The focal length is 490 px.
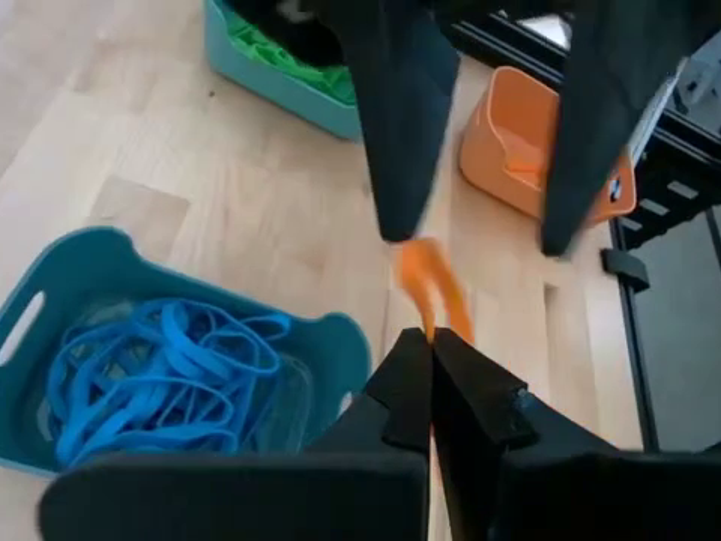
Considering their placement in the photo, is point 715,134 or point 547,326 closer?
point 547,326

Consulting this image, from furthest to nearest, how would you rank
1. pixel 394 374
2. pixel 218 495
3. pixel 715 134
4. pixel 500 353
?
pixel 715 134 > pixel 500 353 > pixel 394 374 > pixel 218 495

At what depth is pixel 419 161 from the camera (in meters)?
0.130

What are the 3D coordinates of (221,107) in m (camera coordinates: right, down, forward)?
(-0.099, -0.117, 0.354)

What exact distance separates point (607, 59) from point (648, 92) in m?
0.018

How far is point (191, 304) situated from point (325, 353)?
0.075m

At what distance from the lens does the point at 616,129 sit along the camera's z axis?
0.096 meters

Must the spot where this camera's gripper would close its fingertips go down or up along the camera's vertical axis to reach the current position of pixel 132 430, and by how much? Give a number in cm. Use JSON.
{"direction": "down", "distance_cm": 4.9}

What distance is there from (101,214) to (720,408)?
83.32 inches

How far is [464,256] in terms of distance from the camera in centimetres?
38.5

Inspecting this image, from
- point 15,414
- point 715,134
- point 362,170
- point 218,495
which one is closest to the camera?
point 218,495

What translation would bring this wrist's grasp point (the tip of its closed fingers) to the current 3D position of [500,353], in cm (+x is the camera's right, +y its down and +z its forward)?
(8.9, 4.2, 24.7)

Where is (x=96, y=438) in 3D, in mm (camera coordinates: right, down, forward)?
(-105, 67, 197)

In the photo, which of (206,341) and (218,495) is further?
(206,341)

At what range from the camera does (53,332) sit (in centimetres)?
23.3

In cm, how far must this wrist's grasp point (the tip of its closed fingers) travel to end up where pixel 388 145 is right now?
5.3

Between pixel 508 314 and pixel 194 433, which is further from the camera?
pixel 508 314

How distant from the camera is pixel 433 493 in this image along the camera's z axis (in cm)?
28.9

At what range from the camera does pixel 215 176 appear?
1.075 ft

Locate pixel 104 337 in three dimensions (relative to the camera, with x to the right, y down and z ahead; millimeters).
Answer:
(-125, 33, 243)

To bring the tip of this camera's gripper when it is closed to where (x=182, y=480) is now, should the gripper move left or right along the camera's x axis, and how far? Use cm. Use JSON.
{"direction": "left", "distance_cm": 2.8}

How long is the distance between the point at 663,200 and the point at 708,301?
172.5cm

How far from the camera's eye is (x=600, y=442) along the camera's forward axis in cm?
5.9

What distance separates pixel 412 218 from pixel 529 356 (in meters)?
0.279

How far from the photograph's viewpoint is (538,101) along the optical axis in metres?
0.437

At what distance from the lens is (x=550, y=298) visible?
15.80 inches

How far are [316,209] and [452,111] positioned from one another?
0.193 metres
